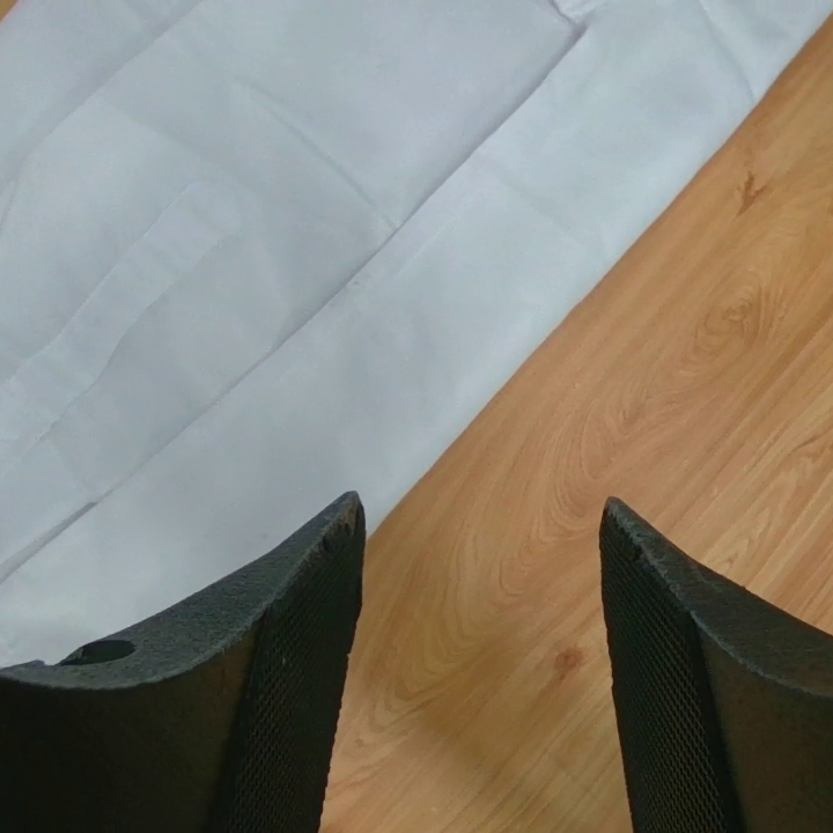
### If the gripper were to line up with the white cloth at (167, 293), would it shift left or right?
left

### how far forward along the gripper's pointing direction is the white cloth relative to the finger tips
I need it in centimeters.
17.9 centimetres

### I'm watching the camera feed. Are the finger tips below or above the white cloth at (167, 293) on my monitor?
below

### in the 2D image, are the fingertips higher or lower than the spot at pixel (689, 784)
higher

